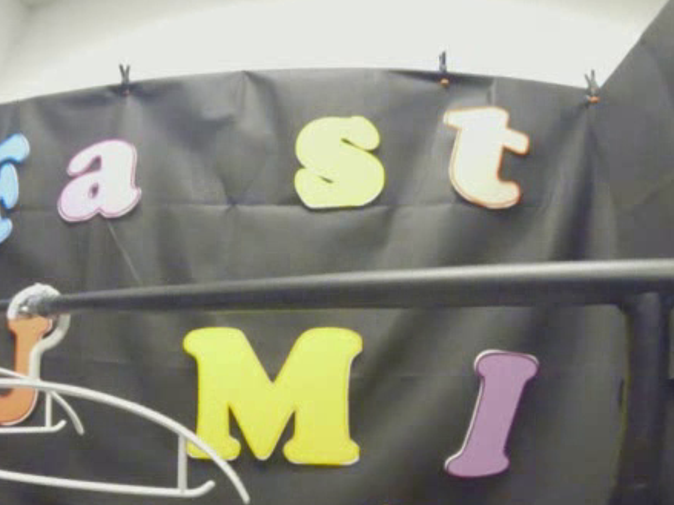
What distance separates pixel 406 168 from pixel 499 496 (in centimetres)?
82.1

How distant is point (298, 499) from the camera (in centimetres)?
82.7

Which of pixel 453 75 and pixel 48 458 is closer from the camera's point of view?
pixel 48 458

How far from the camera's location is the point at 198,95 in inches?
43.28

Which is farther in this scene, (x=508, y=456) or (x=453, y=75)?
(x=453, y=75)

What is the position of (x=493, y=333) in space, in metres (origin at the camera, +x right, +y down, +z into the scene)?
(0.324, 0.178, 0.960)

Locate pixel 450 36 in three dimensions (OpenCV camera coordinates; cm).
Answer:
(38.7, -80.8, 143.8)

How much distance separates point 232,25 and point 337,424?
1.44m

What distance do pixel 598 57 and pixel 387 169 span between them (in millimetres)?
1060

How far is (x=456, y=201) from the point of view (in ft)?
3.42

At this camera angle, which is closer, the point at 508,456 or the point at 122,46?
the point at 508,456

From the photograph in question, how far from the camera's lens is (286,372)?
0.90 metres

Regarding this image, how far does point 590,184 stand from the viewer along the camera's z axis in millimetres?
1102

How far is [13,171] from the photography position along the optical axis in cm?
99.4

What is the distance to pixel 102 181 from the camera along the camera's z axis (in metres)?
0.98

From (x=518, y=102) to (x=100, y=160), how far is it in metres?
1.03

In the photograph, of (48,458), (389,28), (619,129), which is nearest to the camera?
(48,458)

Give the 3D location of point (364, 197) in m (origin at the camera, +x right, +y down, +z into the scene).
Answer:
(0.060, -0.134, 1.038)

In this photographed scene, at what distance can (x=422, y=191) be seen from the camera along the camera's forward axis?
3.441ft

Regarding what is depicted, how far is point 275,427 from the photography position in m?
0.86

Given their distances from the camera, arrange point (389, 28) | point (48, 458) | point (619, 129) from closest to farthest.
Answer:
point (48, 458), point (619, 129), point (389, 28)

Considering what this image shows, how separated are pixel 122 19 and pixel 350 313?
1.54 metres

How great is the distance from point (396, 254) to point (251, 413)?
18.08 inches
